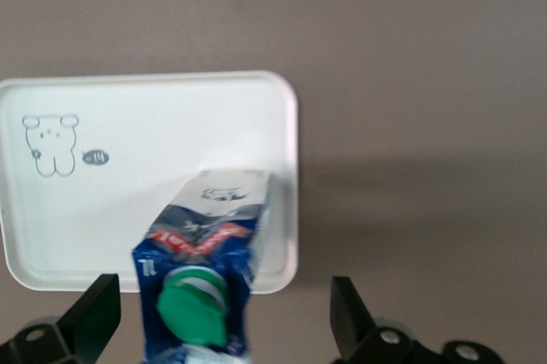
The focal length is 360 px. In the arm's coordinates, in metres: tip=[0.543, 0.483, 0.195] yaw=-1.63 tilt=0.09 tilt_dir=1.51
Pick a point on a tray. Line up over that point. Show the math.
Tray: pixel (139, 135)
Going straight down, the gripper lands at: (230, 281)
Error right in the picture ≈ -0.115 m
Error up in the picture ≈ 0.058 m
Picture right, in the arm's axes = (cos(yaw), sin(yaw)) = (cos(-1.63), sin(-1.63)) = (-0.059, -0.998)
Picture up, in the arm's axes = (-sin(yaw), cos(yaw)) = (0.998, -0.059)
Move = error right · picture right + error up · picture up = -0.115 · (-0.059, -0.998) + 0.058 · (0.998, -0.059) = (0.065, 0.111) m
New position = tip + move = (0.543, 0.483) + (0.065, 0.111) = (0.608, 0.594) m
Distance to move = √(0.065² + 0.111²) = 0.129 m
Lined up to begin with (within 0.02 m)? 0.129 ≥ 0.02, so no
